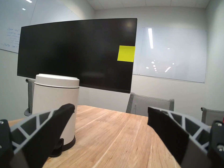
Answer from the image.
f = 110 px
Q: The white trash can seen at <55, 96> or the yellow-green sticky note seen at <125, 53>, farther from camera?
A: I think the yellow-green sticky note.
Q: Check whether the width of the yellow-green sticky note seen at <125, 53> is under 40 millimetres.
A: no
